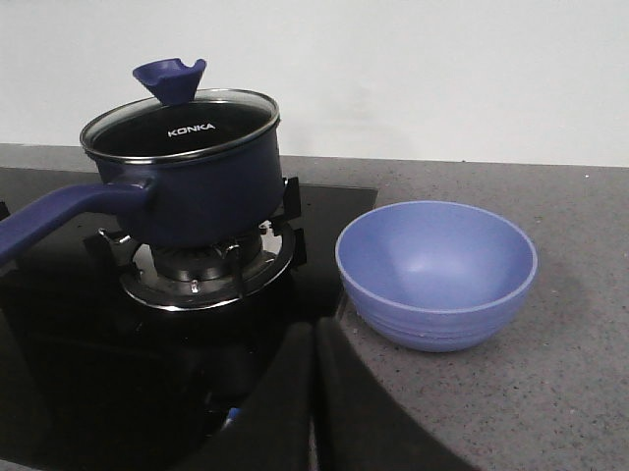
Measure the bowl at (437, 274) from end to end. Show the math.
True span: about 13.3 cm
Edges: (341, 276), (534, 276)
Span in the image = 534 - 341 = 193 px
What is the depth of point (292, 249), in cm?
49.4
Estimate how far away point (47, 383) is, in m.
0.375
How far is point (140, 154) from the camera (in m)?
0.367
